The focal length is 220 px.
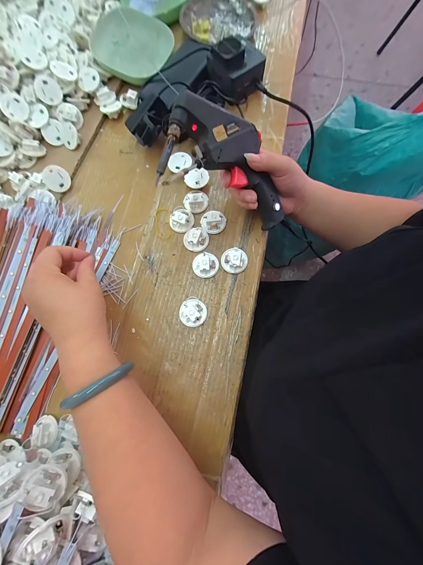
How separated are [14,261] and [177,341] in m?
0.259

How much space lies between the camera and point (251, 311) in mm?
320

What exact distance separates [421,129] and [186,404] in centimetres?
67.5

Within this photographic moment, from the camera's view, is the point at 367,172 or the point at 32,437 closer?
the point at 32,437

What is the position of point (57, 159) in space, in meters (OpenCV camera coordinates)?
(-0.279, -0.221, 0.401)

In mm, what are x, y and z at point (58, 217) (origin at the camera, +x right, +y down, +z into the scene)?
(-233, -97, 335)

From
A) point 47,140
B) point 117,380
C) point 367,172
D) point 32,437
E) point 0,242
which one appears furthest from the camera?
point 367,172

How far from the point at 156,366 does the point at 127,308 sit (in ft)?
0.308

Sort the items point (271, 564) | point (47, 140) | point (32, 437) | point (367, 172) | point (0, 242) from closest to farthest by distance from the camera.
point (271, 564)
point (32, 437)
point (0, 242)
point (47, 140)
point (367, 172)

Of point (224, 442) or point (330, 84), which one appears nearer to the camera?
point (224, 442)

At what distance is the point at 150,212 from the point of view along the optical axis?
1.203 ft

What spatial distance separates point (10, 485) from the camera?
21.0 cm

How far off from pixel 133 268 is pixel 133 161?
0.197 metres

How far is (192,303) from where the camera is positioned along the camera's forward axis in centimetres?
31.7

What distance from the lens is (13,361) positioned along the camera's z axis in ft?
0.964

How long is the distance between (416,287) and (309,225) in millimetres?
204

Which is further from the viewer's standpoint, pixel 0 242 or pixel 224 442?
pixel 0 242

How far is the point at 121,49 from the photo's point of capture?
1.448 feet

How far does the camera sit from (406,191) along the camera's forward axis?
0.619m

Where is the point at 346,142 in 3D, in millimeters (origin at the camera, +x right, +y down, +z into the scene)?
(336, -348, 580)

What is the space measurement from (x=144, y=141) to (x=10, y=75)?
0.249 meters

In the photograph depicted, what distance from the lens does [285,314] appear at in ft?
0.819

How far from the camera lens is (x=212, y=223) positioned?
346 mm
